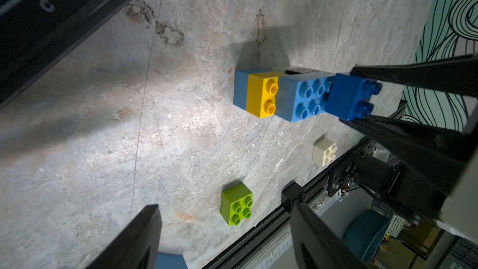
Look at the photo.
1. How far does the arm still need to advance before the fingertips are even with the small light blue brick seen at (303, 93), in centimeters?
6.6 centimeters.
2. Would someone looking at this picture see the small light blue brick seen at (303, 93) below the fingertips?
No.
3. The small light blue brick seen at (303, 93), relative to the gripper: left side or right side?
Right.
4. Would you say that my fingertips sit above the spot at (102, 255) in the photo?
Yes.
